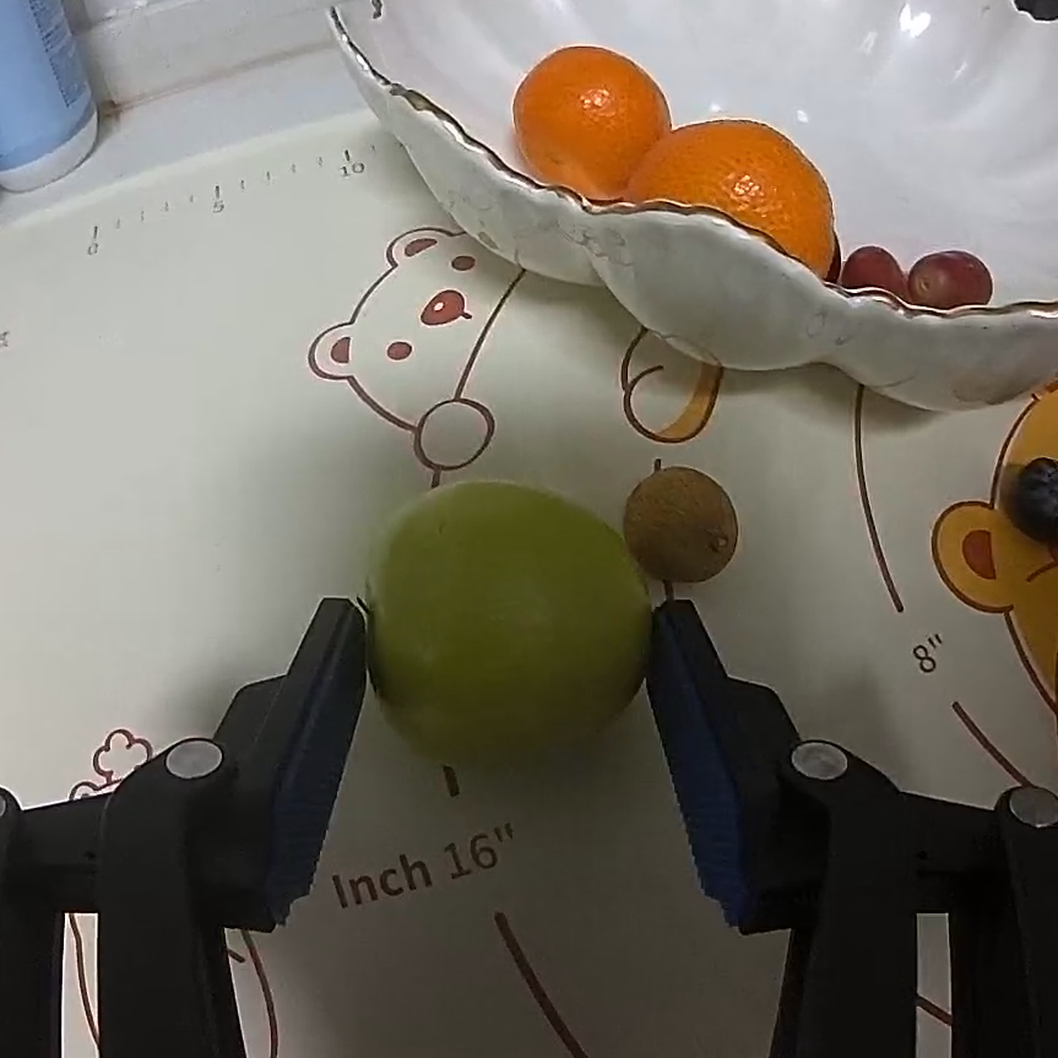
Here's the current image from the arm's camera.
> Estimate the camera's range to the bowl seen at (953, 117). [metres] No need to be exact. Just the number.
0.25
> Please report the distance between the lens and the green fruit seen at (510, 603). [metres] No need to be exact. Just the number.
0.10
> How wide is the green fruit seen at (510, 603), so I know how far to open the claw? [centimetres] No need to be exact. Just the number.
4
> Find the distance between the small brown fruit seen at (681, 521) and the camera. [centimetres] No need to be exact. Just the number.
14
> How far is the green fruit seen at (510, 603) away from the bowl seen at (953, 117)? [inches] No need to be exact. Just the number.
11
